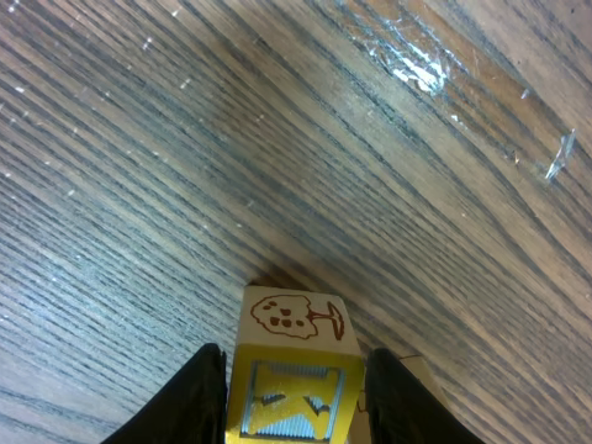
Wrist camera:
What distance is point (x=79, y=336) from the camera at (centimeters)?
The camera is 12.1 cm from point (x=79, y=336).
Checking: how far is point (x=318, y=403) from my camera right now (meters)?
I'd estimate 0.091 m.
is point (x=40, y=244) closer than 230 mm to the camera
yes
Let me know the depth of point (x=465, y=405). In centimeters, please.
Approximately 13.6 cm.
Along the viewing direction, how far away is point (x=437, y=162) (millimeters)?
That's 112 mm.
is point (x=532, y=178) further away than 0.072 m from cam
yes
